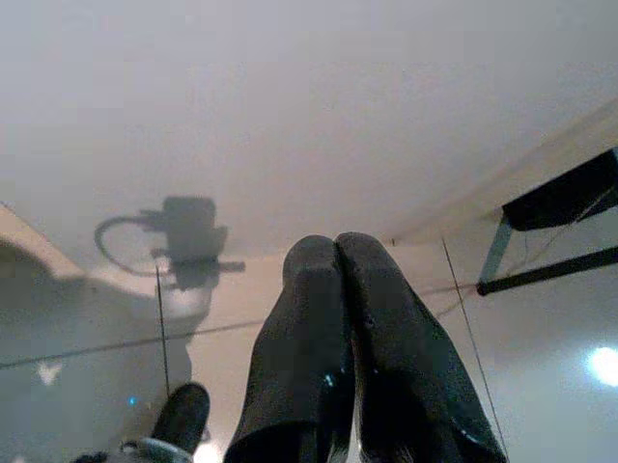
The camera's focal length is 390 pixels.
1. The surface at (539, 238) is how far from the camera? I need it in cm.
91cm.
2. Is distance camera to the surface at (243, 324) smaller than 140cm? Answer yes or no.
Yes.
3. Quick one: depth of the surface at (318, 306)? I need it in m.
0.07m.
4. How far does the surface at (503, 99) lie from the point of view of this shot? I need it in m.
0.35m.
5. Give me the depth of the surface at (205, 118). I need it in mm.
292mm.
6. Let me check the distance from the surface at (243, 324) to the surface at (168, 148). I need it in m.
0.42m.
